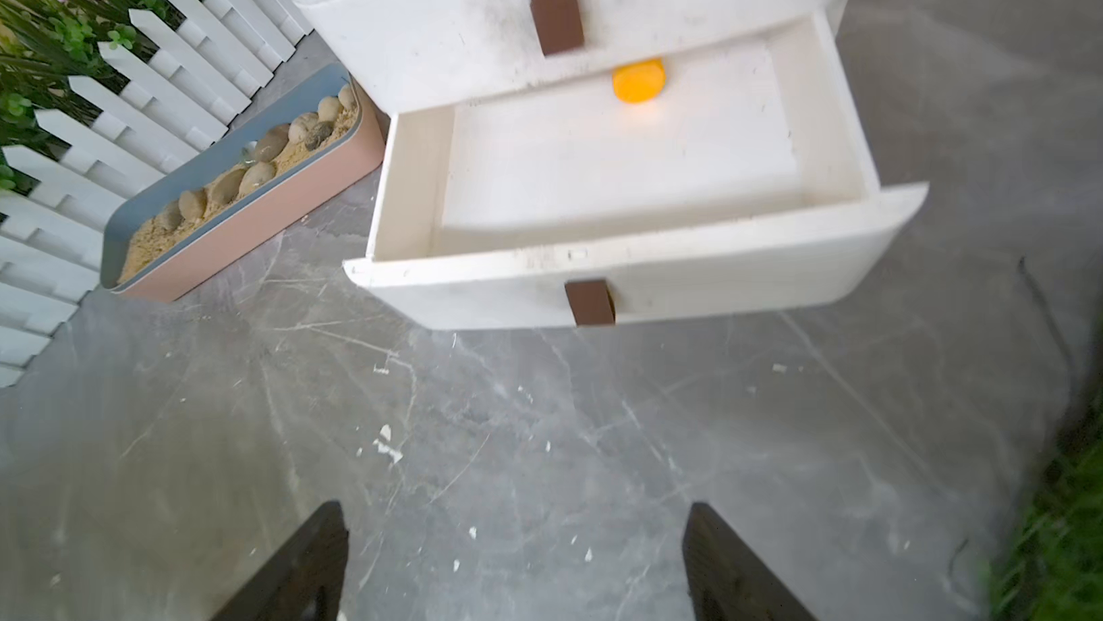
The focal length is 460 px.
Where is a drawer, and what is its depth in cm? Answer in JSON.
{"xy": [710, 197], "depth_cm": 27.7}
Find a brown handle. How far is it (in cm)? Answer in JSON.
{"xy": [589, 295], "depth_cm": 22.4}
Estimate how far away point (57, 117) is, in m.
0.40
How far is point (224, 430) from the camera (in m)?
0.32
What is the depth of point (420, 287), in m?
0.24
